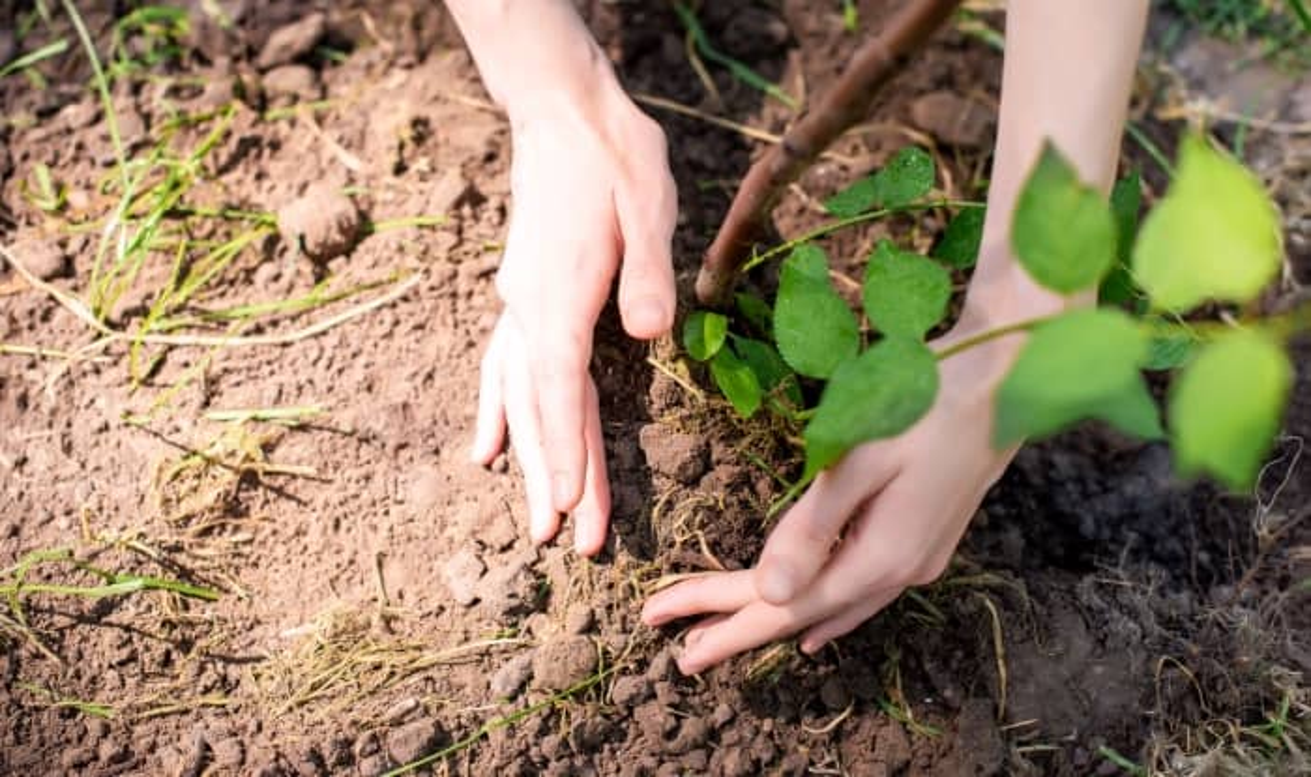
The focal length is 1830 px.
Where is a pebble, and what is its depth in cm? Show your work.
Position in the image: (321, 223)
Edges: (278, 218), (358, 227)
Size in pixels = √((358 - 278)² + (227 - 218)²) = 81 px
Actual size ≈ 2.8 cm
Distance = focal length · actual size / size in pixels = 1830 · 2.8 / 81 = 63.3 cm
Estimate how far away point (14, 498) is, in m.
0.60
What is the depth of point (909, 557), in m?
0.52
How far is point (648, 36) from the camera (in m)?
0.69
